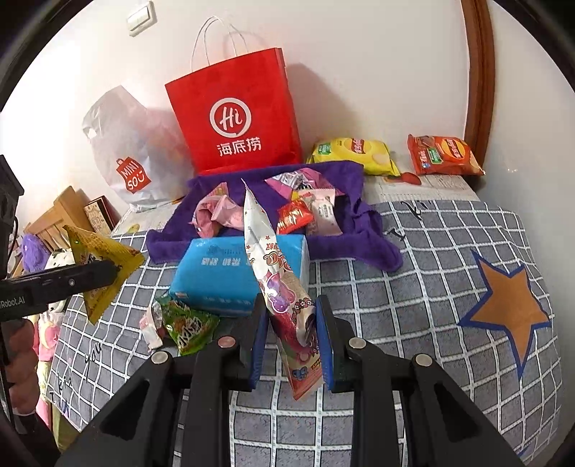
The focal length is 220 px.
Tell me the distance from the viewpoint to point (134, 304).
(A) 8.1 centimetres
(B) 4.3 centimetres
(C) 28.5 centimetres
(D) 15.2 centimetres
Answer: C
How far away from the viewer does point (417, 125) sit?
(A) 42.8 centimetres
(B) 19.8 centimetres
(C) 29.1 centimetres
(D) 62.8 centimetres
Answer: A
What depth does the camera see point (447, 278) at?
(A) 6.8 centimetres
(B) 23.6 centimetres
(C) 12.6 centimetres
(D) 3.6 centimetres
Answer: B
What is the distance between the camera and point (401, 124)?
(A) 43.6 centimetres
(B) 63.7 centimetres
Answer: A
